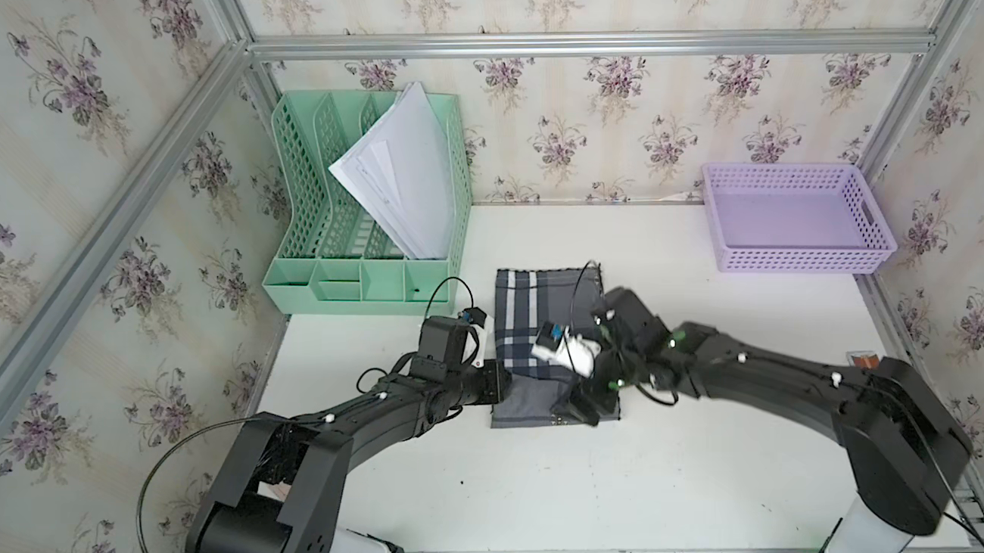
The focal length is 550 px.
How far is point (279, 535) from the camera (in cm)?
43.4
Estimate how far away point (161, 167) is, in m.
0.735
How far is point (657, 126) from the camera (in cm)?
114.1
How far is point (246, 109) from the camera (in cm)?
100.4
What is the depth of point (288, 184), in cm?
105.9
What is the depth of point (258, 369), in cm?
102.0
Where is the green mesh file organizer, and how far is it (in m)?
(343, 256), 1.123 m
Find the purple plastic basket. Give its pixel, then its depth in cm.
(765, 217), 123.3 cm
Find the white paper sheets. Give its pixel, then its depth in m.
(403, 165), 0.963 m
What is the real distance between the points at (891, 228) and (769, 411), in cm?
71.1
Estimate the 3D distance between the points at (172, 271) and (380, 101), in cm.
45.7
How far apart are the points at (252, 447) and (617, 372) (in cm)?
42.6
